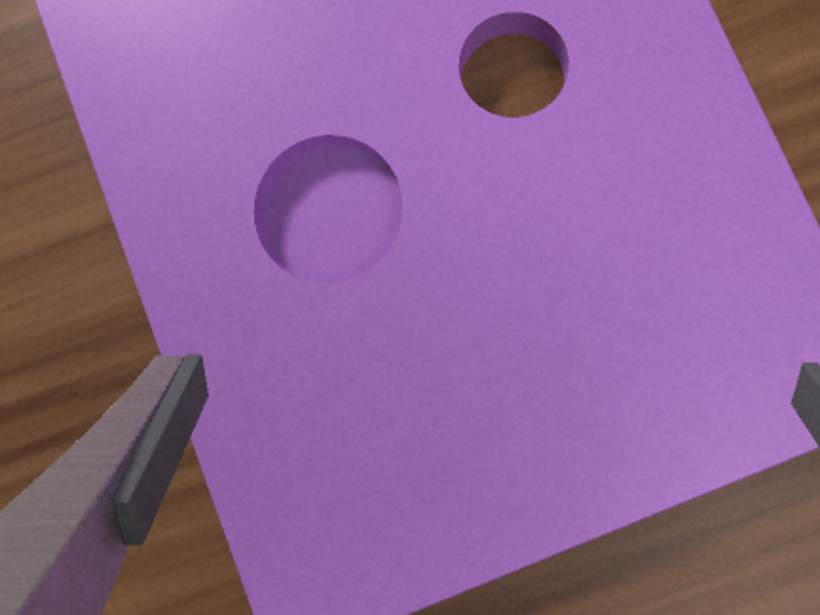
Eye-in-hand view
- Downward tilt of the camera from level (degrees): 82
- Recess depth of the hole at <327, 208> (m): 0.01
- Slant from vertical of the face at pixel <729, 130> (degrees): 90
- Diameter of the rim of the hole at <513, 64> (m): 0.03
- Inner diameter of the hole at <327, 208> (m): 0.04
